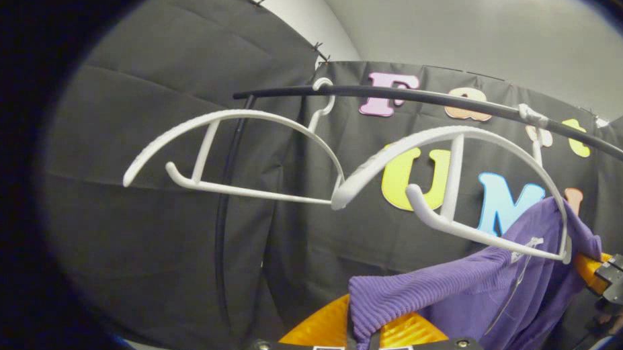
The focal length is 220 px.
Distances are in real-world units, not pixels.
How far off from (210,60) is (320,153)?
2.316 feet

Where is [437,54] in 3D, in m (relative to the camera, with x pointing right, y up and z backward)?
(1.332, 1.645, -1.789)

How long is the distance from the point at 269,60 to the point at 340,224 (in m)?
0.95

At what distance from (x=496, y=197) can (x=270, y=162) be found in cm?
98.9

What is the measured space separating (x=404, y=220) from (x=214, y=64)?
1.06m

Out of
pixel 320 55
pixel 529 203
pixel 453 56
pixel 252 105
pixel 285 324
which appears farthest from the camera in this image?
pixel 453 56

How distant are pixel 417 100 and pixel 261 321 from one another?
3.936 ft

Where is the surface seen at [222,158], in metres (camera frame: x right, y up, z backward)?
(-0.370, 0.077, -0.827)

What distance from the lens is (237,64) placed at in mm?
808

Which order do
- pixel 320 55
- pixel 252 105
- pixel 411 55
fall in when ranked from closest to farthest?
pixel 252 105, pixel 320 55, pixel 411 55

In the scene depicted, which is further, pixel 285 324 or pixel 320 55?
pixel 320 55

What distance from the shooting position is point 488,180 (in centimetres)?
62.4

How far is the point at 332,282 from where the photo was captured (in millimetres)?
756

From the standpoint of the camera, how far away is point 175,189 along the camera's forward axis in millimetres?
672

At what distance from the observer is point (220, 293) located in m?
0.38

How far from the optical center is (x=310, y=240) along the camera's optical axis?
2.788ft

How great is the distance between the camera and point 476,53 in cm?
144.1

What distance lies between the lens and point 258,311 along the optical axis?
2.790ft

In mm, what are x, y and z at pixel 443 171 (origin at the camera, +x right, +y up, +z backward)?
(536, 21, -756)

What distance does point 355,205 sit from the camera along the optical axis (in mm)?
839

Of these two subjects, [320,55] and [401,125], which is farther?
[320,55]

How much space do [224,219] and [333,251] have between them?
541 millimetres
